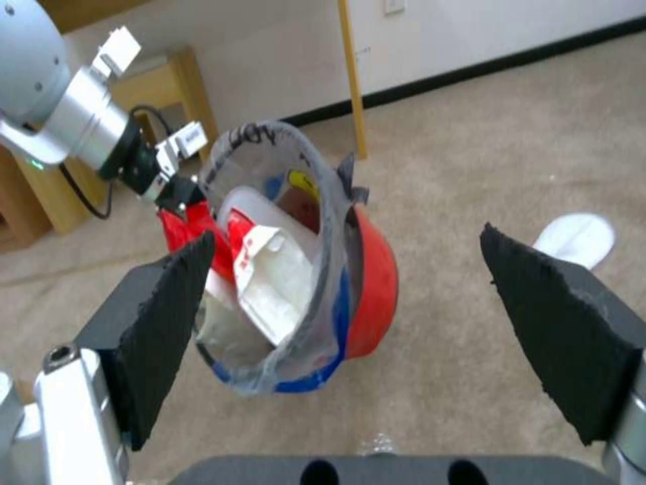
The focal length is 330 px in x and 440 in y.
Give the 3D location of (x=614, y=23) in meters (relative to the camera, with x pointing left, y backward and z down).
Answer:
(-1.133, -1.272, -0.626)

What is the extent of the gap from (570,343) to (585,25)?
1679mm

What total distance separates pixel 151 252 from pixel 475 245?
3.220 ft

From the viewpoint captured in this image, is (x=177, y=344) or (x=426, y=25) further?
(x=426, y=25)

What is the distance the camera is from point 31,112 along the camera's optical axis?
33.9 centimetres

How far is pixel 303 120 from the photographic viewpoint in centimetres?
153.7

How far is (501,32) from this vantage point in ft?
4.347

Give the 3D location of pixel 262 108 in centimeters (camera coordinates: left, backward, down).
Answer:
(27.1, -153.2, -46.0)

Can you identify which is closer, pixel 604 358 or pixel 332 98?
pixel 604 358

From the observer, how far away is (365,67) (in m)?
1.433

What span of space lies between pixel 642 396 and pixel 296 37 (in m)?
1.502

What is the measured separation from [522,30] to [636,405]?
5.217 feet

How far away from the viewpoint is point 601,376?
0.074 metres

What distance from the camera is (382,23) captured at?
136.0 cm

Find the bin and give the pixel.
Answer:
(367,276)

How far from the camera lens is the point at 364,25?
4.498 ft

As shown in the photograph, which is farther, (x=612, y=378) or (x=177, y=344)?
(x=177, y=344)

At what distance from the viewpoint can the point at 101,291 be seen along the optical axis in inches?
39.62
